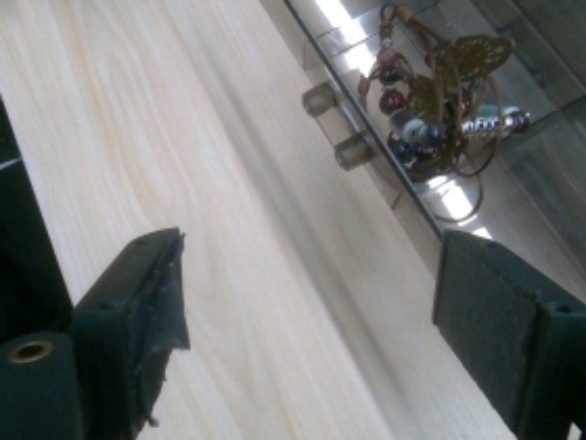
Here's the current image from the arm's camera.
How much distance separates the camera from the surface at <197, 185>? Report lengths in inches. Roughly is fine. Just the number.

9

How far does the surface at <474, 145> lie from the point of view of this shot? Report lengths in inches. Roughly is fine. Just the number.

6

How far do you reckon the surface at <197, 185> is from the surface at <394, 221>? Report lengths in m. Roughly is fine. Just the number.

0.10

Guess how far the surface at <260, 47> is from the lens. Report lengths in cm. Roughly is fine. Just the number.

26

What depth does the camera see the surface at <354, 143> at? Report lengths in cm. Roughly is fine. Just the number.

16

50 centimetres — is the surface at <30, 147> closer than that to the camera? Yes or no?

yes

